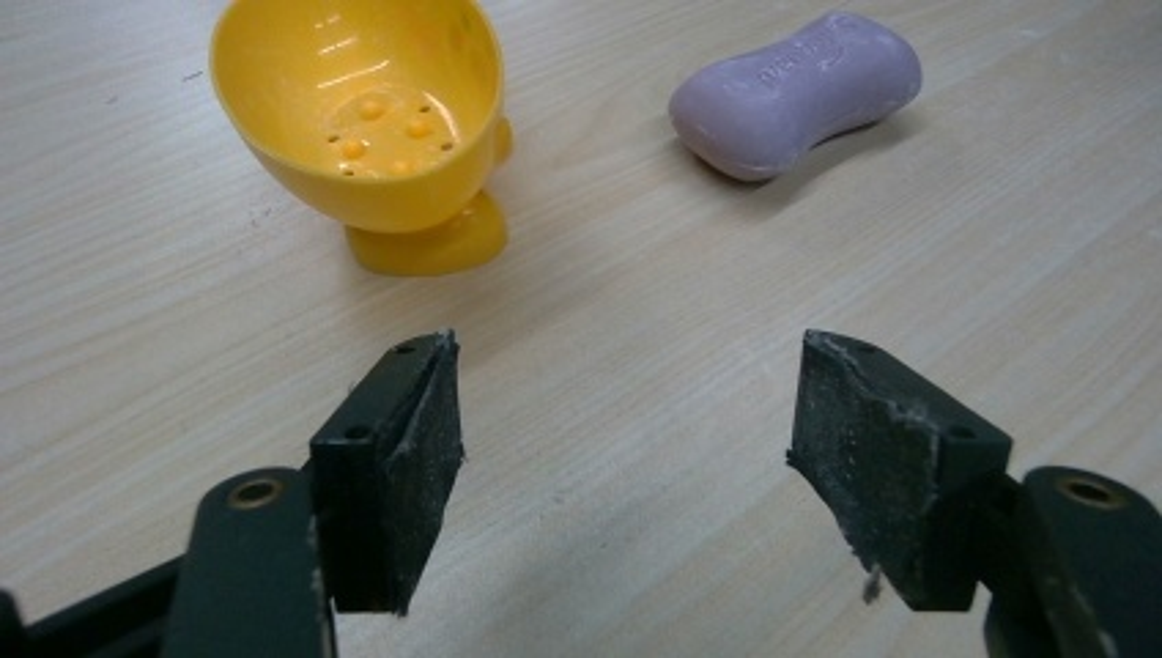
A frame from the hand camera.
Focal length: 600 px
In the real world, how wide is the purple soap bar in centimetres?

approximately 4 cm

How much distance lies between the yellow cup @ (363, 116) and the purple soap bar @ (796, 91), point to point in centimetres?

approximately 14 cm

